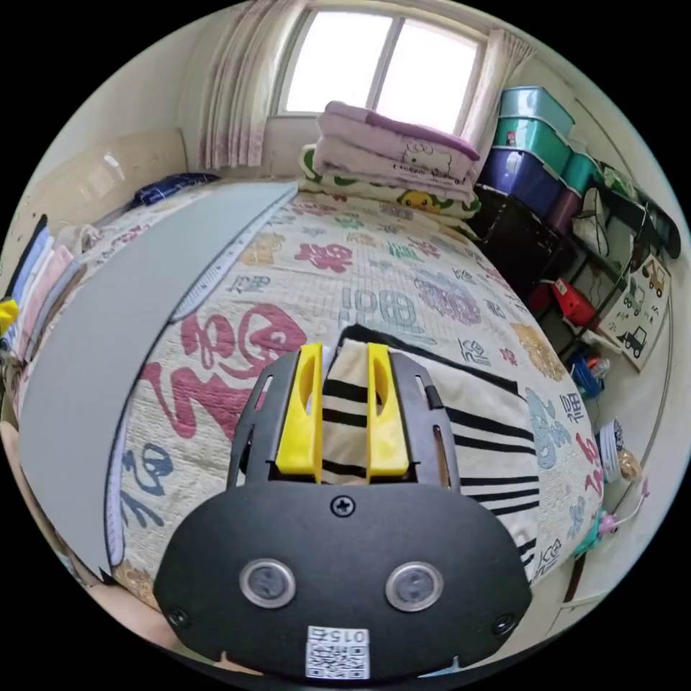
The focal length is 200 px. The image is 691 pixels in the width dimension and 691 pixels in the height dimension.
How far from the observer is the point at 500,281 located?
840mm

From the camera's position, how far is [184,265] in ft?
1.39

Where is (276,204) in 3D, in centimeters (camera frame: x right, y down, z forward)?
(-35.5, -75.7, 84.8)

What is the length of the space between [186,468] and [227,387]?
0.15m

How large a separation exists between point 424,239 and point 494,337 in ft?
2.07

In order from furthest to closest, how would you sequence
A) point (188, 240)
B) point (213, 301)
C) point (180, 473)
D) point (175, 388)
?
point (188, 240), point (213, 301), point (175, 388), point (180, 473)

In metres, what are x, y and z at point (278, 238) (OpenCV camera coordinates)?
(-0.230, -0.391, 0.615)

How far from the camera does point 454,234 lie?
1.10 metres

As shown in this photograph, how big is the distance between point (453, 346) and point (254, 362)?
0.43 metres

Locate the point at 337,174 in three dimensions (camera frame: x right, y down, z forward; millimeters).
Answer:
(-52, -1084, 960)

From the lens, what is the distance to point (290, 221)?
72.9cm

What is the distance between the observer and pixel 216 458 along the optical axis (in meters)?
0.24

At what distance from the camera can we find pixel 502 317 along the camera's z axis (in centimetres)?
59.9

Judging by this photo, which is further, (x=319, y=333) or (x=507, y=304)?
(x=507, y=304)

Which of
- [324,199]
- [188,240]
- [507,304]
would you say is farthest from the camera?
[324,199]

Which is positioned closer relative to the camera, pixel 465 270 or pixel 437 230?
pixel 465 270

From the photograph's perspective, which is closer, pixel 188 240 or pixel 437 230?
pixel 188 240

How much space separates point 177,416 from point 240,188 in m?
1.58

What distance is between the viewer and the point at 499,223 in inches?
44.12

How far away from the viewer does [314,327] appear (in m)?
0.40

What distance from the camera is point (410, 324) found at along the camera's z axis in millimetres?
460

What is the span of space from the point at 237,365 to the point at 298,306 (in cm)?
18.6

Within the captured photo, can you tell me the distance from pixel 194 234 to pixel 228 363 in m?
0.61
